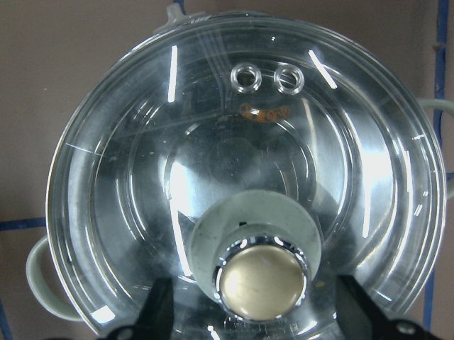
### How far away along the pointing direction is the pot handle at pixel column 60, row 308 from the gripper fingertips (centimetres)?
approximately 5.6 cm

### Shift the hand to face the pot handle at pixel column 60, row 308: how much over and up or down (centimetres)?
left by 12.5 cm and down by 4.2 cm

